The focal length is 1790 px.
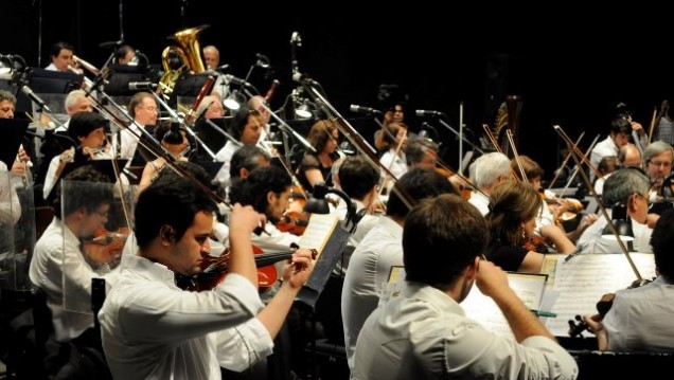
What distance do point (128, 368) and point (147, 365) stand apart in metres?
0.06

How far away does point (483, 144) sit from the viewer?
17.6 meters

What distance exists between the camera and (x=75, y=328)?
25.4ft

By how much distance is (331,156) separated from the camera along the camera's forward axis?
1494cm

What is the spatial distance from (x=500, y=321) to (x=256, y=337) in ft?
2.78

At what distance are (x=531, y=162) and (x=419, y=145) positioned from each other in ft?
8.43

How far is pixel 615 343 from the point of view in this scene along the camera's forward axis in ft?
18.5

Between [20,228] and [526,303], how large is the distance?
3.51m

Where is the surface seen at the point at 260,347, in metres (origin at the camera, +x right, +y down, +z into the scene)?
(-0.23, 0.47, 5.29)

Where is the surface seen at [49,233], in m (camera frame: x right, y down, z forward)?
(-1.26, 0.19, 7.86)

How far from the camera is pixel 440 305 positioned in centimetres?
440

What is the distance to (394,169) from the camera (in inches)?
631

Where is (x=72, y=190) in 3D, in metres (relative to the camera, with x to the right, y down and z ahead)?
(-1.10, 0.00, 7.43)

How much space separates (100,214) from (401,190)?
131cm

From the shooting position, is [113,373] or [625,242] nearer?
[113,373]

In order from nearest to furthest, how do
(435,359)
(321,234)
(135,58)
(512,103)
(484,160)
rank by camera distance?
1. (435,359)
2. (321,234)
3. (484,160)
4. (512,103)
5. (135,58)

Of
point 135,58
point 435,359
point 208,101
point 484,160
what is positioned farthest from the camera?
point 135,58

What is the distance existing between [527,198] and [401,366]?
11.5ft

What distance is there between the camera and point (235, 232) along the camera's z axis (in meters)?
4.70

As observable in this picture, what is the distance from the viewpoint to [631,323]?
558cm

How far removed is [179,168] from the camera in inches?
271

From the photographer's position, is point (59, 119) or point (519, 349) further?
point (59, 119)

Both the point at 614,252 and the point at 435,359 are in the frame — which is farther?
the point at 614,252
